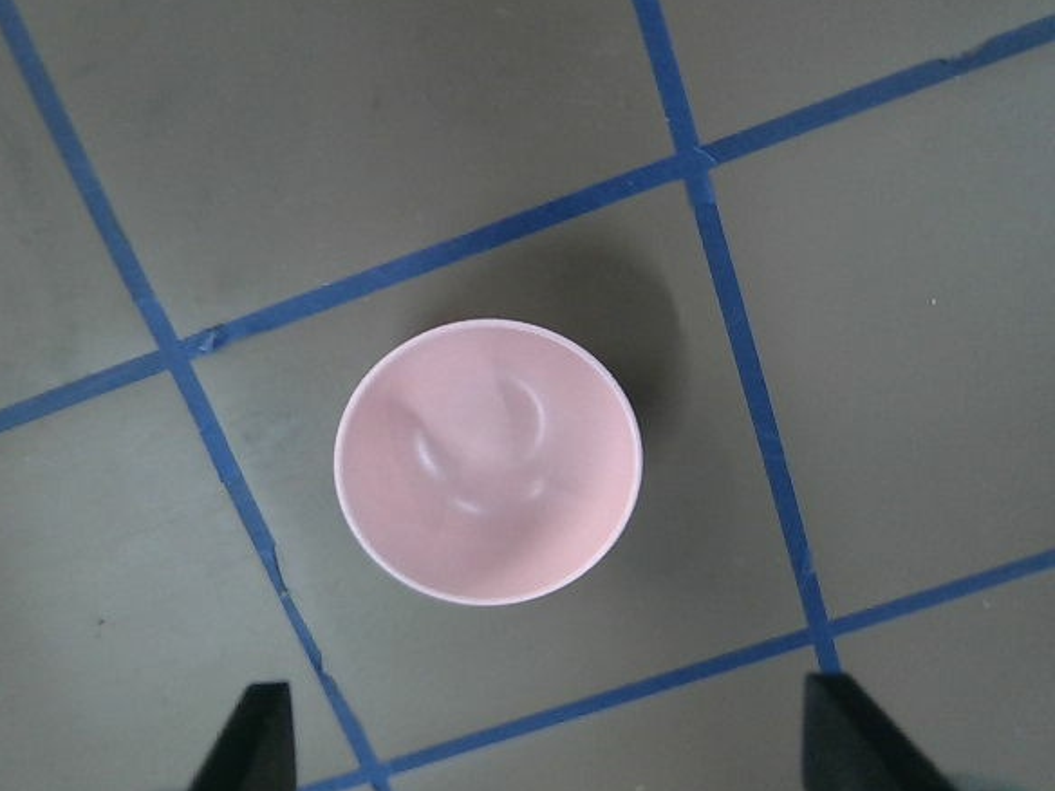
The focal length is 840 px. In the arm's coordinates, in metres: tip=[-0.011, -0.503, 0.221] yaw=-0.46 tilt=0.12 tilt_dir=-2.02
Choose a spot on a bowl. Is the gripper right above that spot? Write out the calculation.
Bowl: at (486, 461)
Where the gripper would land: (509, 417)
Error right in the picture: about -0.010 m
Error up in the picture: about -0.022 m
Picture right, in the arm's axes = (cos(yaw), sin(yaw)) = (cos(-0.46), sin(-0.46)) = (0.896, -0.444)
Picture up, in the arm's axes = (-sin(yaw), cos(yaw)) = (0.444, 0.896)
Move = error right * picture right + error up * picture up = -0.010 * (0.896, -0.444) + (-0.022) * (0.444, 0.896) = (-0.019, -0.015) m
Target = tip + move = (-0.011, -0.503) + (-0.019, -0.015) = (-0.030, -0.518) m
Distance to move = sqrt((-0.019)^2 + (-0.015)^2) = 0.024 m
Lined up (within 0.02 m)? 0.024 >= 0.02, so no
